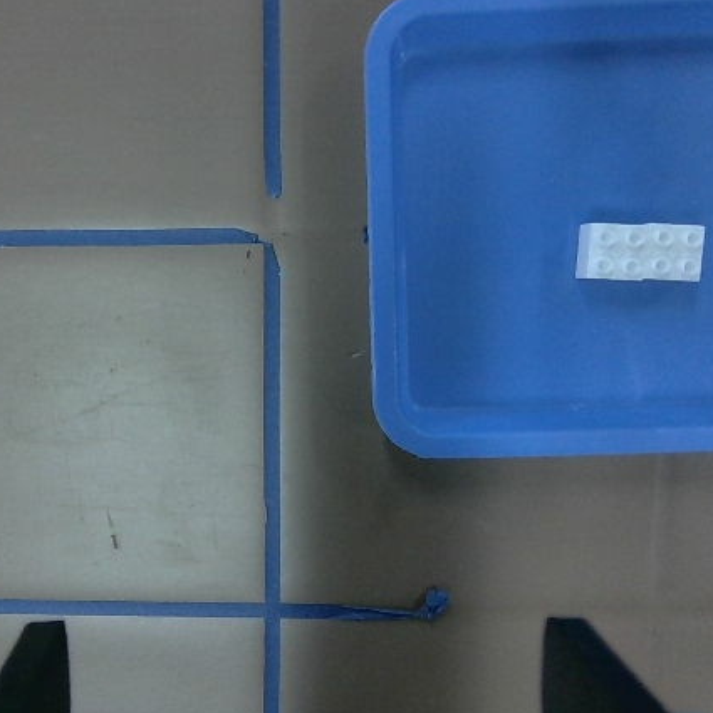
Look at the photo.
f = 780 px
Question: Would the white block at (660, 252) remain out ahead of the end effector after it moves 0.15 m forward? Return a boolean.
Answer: True

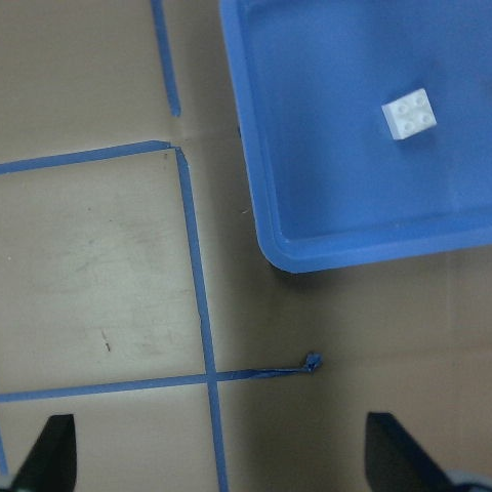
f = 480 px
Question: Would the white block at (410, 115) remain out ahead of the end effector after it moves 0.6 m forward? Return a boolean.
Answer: False

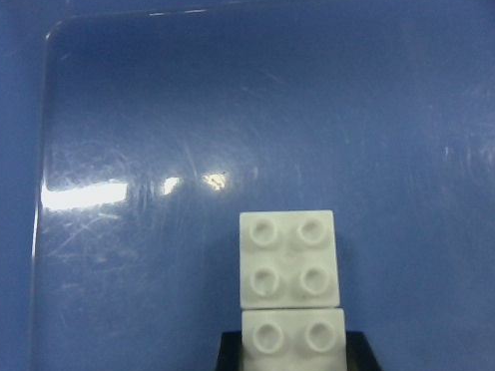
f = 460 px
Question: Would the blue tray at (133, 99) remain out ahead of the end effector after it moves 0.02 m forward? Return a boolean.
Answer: True

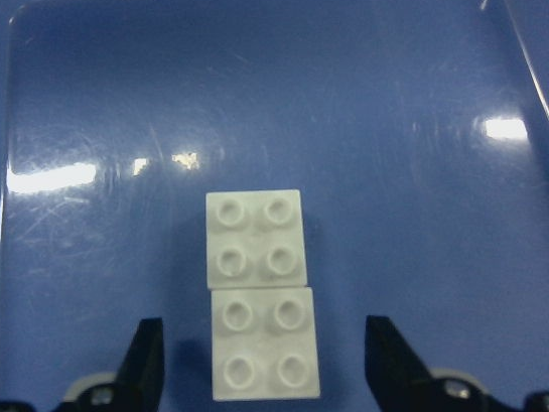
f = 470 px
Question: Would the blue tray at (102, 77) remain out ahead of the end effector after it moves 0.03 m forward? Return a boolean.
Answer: True

